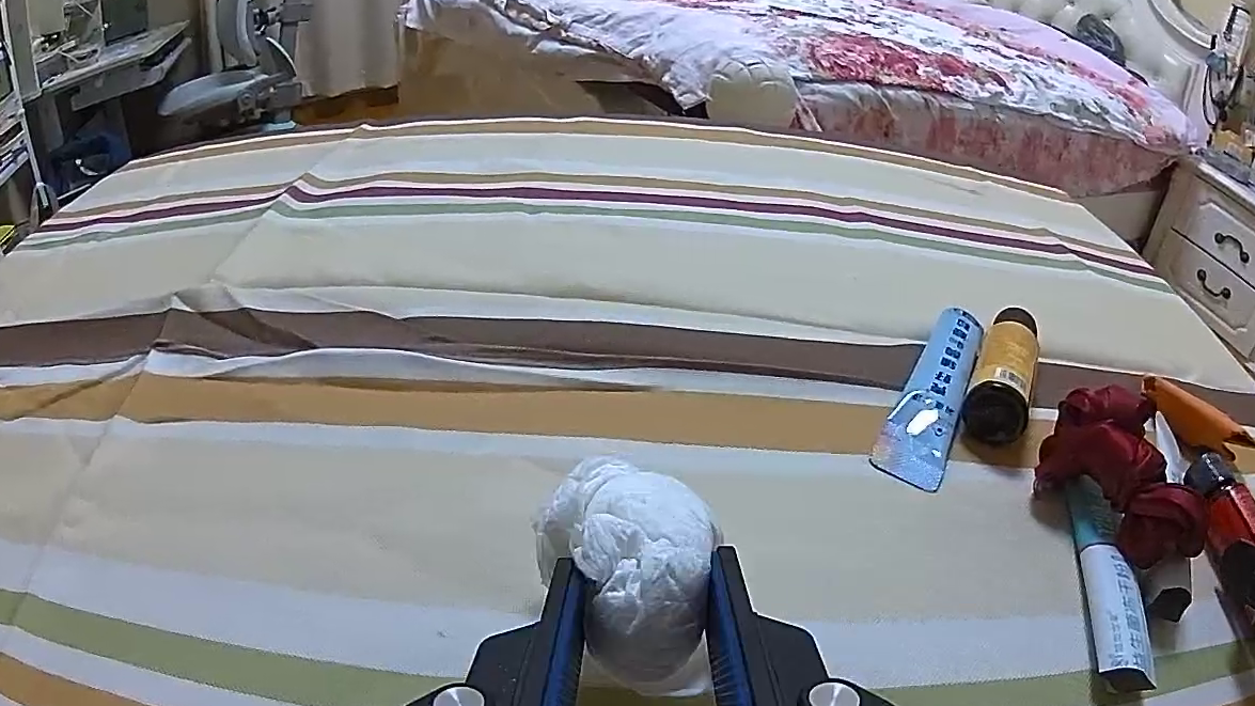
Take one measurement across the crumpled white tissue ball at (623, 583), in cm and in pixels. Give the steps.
True size: about 4.1 cm
Endpoints: (617, 681), (632, 465)
Size in the image = sqrt((632 - 617)^2 + (681 - 465)^2) = 217 px
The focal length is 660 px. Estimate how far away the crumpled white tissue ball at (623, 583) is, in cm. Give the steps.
Distance from the camera = focal length * true size / size in the image = 660 * 4.1 / 217 = 12.5 cm
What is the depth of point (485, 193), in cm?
31.3
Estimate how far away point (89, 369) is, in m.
0.194
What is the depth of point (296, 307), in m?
0.229
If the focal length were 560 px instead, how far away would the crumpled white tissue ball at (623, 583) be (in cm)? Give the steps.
Distance from the camera = focal length * true size / size in the image = 560 * 4.1 / 217 = 10.6 cm
